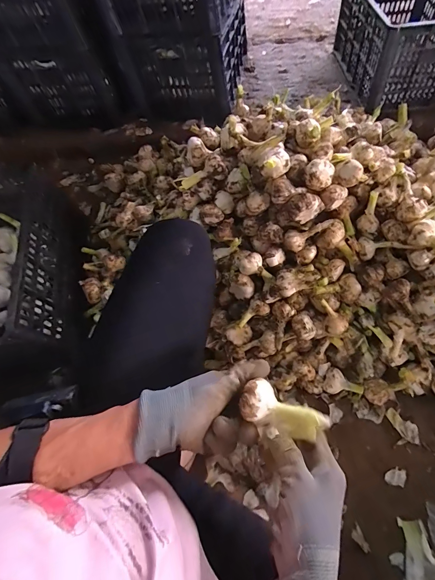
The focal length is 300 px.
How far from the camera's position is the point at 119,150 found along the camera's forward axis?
3.234ft

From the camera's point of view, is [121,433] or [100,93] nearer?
[121,433]

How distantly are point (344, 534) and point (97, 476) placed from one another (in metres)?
0.438

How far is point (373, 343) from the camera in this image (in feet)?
1.889

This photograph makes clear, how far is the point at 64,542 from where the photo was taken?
239 millimetres

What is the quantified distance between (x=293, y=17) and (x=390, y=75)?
965mm

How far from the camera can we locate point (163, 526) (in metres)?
0.290

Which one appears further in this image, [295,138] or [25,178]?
[25,178]

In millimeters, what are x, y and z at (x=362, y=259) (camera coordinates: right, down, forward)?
(285, -62, 542)

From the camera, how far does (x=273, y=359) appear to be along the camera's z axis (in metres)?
0.614

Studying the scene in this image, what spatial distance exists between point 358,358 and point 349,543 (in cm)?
29.8

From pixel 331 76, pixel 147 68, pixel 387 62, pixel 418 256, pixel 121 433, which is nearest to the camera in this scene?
pixel 121 433

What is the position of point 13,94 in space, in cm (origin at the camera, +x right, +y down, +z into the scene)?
(-60.3, -59.7, 91.0)

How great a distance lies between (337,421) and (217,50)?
97.1cm

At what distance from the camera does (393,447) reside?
55.2 cm

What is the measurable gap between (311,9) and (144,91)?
3.649 ft

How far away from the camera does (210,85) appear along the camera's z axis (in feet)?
2.720

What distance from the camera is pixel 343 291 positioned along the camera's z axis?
54.6 cm

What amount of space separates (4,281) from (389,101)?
117.3 cm

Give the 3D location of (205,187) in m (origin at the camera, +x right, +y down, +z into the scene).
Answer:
(-0.020, -0.221, 0.614)

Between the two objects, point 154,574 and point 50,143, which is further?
point 50,143

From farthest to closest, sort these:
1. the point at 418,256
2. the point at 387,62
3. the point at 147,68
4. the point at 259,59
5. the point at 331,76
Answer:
1. the point at 259,59
2. the point at 331,76
3. the point at 147,68
4. the point at 387,62
5. the point at 418,256

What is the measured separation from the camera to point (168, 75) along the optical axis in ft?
2.732
